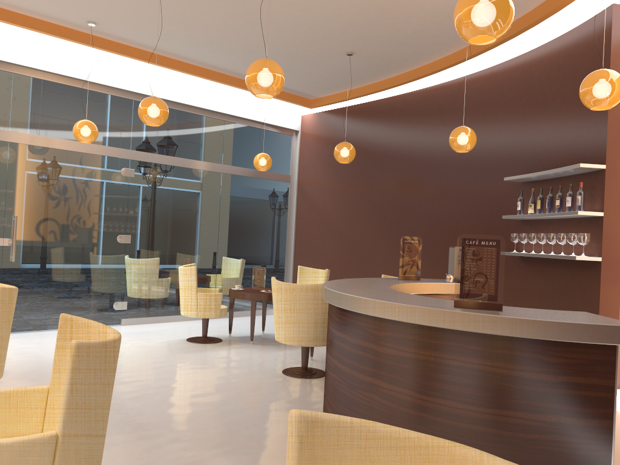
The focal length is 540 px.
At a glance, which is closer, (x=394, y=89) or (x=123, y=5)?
(x=123, y=5)

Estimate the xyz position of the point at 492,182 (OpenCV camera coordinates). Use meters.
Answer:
(2.33, -0.64, 6.84)

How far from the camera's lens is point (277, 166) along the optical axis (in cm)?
1003

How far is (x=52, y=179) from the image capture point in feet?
24.0

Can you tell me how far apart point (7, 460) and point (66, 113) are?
648 centimetres

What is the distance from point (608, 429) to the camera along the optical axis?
2667mm

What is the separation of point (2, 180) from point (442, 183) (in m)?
5.90

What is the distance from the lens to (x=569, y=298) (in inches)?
216

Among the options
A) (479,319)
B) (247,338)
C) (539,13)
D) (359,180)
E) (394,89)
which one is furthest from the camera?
(359,180)

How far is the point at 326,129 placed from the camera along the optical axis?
9762 mm

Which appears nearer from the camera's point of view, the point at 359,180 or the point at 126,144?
the point at 126,144

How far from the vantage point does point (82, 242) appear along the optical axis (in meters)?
7.62

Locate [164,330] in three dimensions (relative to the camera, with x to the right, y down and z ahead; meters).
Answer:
(-2.12, 1.43, 7.86)

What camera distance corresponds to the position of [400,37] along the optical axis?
21.9 ft

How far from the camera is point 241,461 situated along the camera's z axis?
3424 millimetres

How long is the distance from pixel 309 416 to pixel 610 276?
4.65 metres

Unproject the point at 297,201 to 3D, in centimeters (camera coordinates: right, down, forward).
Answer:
(-24, -60, 1025)

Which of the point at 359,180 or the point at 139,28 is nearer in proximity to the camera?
the point at 139,28

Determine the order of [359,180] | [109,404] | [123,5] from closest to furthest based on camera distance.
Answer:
[109,404]
[123,5]
[359,180]

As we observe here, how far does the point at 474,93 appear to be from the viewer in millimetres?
7230

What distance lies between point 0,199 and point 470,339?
21.0 ft

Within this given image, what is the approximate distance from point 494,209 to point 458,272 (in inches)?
161

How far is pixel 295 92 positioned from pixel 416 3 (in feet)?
13.0
